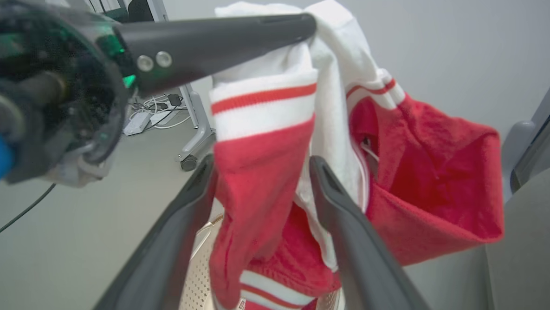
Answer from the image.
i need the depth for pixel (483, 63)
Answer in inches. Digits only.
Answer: 18.5
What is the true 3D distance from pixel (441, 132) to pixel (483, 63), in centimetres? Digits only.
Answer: 52.2
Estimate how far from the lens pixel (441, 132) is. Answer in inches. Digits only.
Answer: 4.9
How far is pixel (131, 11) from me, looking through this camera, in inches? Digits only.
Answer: 49.9
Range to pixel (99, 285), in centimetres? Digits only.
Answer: 55.8
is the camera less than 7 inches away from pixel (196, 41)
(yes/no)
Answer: yes
